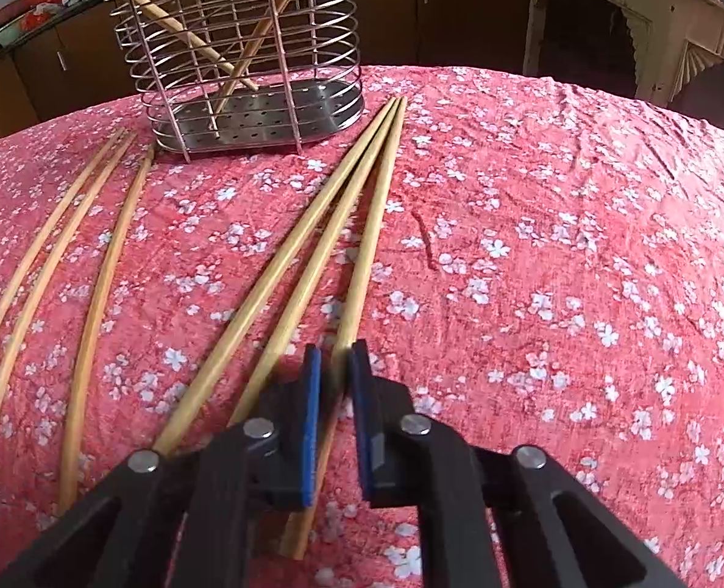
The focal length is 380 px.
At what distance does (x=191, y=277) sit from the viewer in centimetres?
15.7

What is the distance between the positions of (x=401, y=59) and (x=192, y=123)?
1.219 m

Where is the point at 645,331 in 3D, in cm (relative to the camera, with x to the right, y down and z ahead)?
(12.7, 1.9, 13.1)

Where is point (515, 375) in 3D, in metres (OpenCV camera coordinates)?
(0.056, 0.030, 0.126)

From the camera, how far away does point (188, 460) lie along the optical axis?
0.071m

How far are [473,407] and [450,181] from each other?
0.120 m

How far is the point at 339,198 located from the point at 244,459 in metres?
0.140

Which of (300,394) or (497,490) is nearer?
(497,490)

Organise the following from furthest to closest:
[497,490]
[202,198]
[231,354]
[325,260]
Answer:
1. [202,198]
2. [325,260]
3. [231,354]
4. [497,490]

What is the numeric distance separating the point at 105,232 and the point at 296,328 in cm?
13.7

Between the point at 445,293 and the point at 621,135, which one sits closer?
the point at 445,293

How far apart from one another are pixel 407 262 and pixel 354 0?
1.261m

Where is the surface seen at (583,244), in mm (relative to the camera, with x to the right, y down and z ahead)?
(110, -22, 161)

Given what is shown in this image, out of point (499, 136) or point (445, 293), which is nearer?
point (445, 293)

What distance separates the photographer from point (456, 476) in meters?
0.066

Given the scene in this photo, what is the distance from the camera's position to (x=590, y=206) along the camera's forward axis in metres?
0.178

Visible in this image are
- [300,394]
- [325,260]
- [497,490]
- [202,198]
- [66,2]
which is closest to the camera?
[497,490]

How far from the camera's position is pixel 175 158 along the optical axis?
0.216 m

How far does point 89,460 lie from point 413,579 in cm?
12.2

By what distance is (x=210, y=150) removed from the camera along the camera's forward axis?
0.682 feet

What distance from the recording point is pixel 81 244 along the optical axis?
173 millimetres

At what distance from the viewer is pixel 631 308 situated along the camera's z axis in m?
0.138

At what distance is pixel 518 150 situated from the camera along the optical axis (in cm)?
20.6
